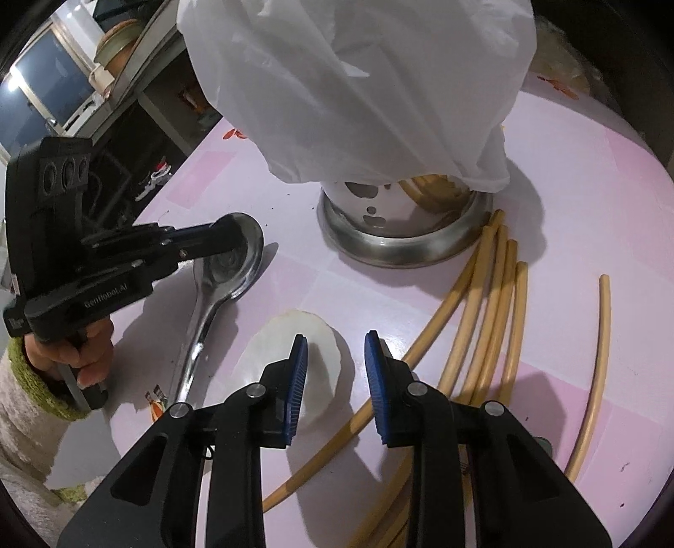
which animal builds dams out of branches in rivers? a beaver
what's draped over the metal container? a plastic bag
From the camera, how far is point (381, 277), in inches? Depth: 5.7 inches.
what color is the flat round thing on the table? white
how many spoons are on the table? There is one spoon.
